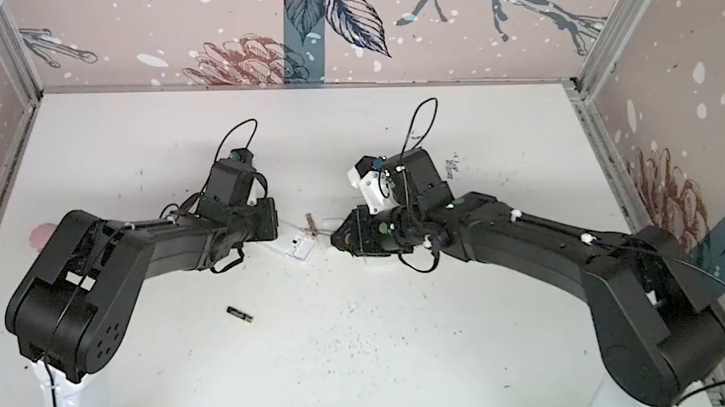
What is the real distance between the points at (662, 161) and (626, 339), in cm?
68.0
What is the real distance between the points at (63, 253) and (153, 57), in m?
0.742
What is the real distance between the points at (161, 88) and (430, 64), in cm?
58.5
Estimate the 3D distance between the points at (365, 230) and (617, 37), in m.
0.726
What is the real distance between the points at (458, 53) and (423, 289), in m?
0.530
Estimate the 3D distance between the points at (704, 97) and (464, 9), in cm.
42.6
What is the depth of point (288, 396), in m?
0.835
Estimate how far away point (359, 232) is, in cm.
81.7
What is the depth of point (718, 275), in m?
0.907
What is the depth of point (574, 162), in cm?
112.4
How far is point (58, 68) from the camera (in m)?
1.241
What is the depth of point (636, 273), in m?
0.533
